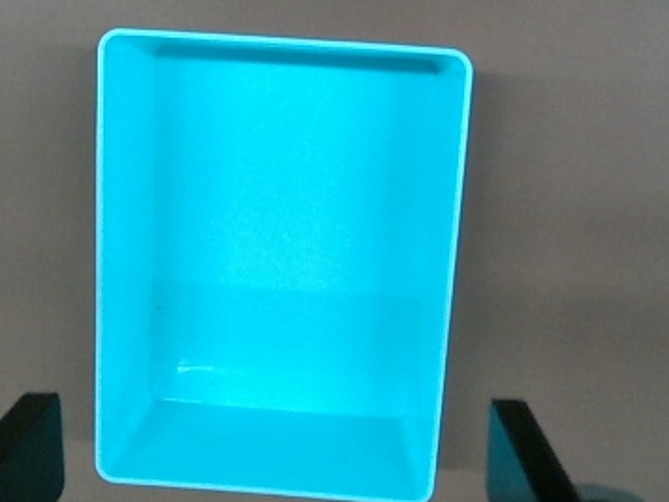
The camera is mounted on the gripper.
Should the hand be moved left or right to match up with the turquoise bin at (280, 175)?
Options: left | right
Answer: left
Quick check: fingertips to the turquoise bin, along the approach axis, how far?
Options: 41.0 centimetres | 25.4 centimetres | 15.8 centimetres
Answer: 41.0 centimetres
